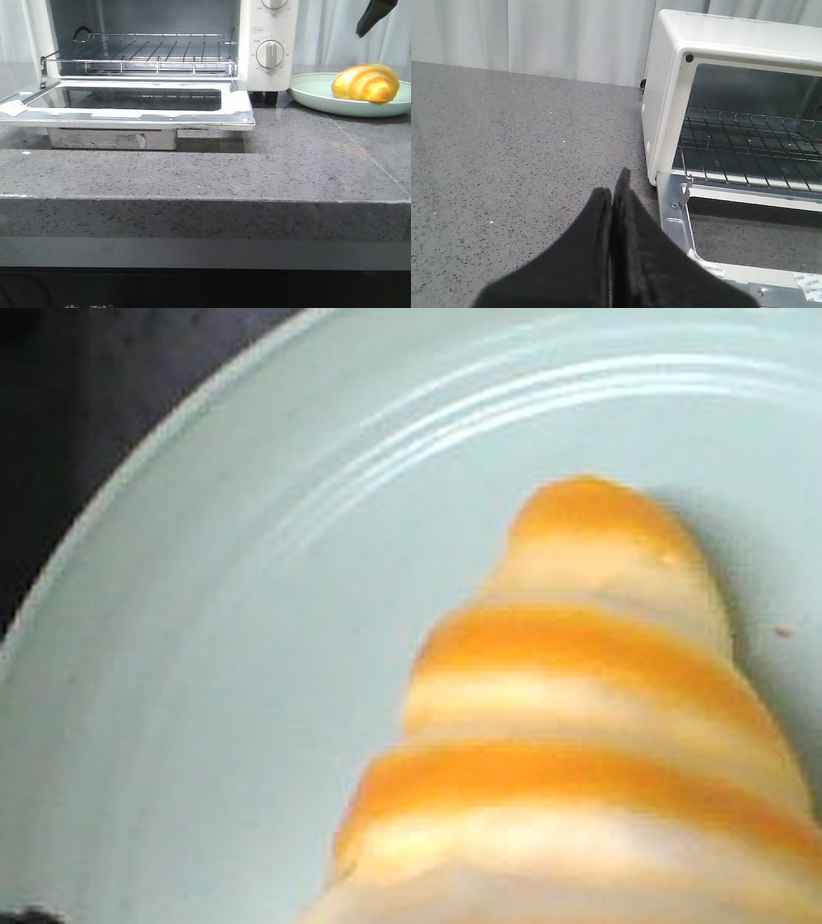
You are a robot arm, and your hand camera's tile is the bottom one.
Q: 300mm: is the spot at pixel [746, 805] farther than that from the camera? (yes/no)
A: no
Q: Relative to the camera, is the spot at pixel [534, 629] farther off than the spot at pixel [179, 543]? (yes/no)
A: no
Q: Is the spot at pixel [496, 424] nearer than 200mm to the camera or not? (yes/no)
A: no
Q: Estimate how far from the lens the spot at pixel [299, 493] is. Measure in mm. Digits only.
A: 256
Q: Give the depth of the spot at pixel [303, 716] relative to the camera. Measure in mm. Digits only.
A: 250
